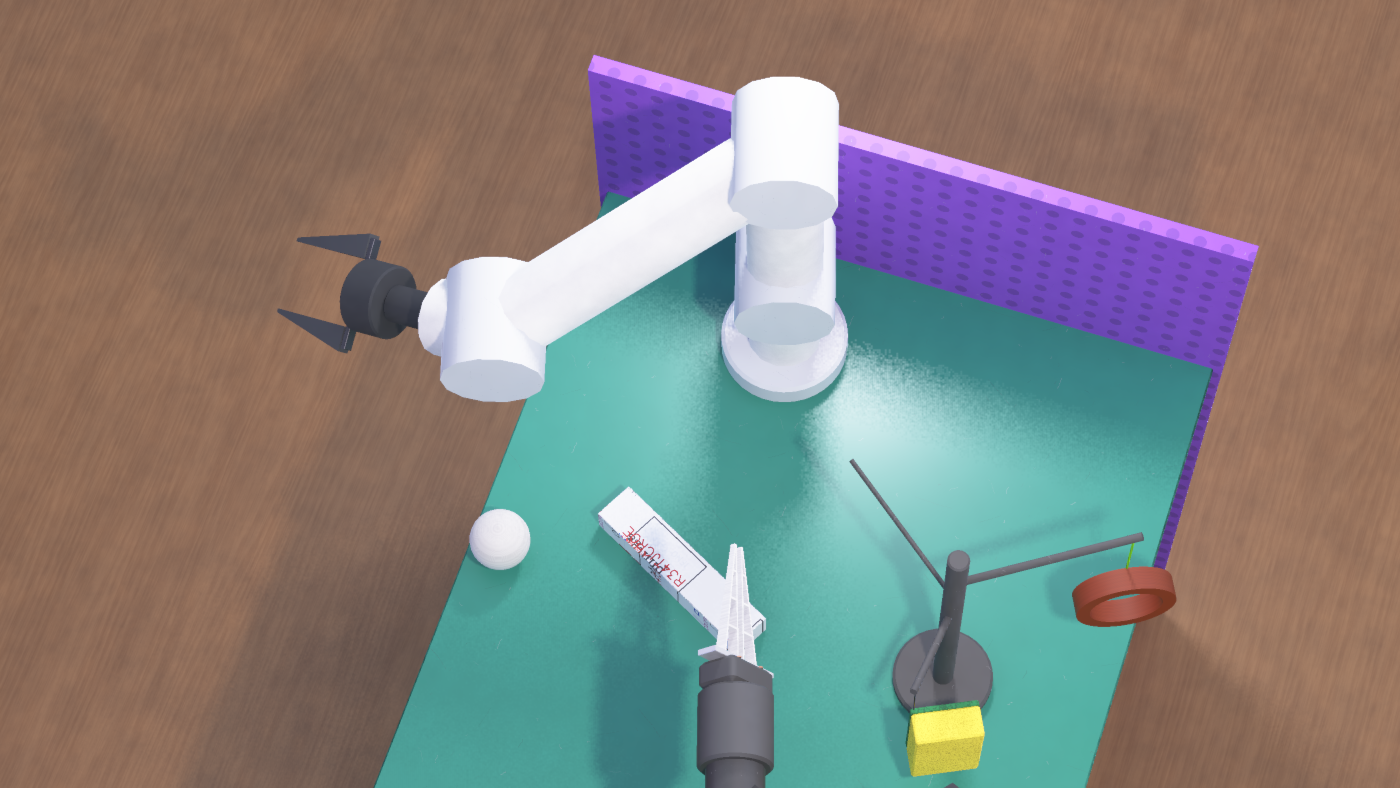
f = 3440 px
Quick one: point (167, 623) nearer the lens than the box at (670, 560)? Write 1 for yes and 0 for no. 0
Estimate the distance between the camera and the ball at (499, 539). Approx. 3.73 m
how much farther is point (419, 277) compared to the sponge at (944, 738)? Approx. 1.30 m
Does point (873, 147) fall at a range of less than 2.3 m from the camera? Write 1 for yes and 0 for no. 0
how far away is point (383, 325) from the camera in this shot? Approx. 3.67 m
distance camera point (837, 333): Approx. 3.86 m
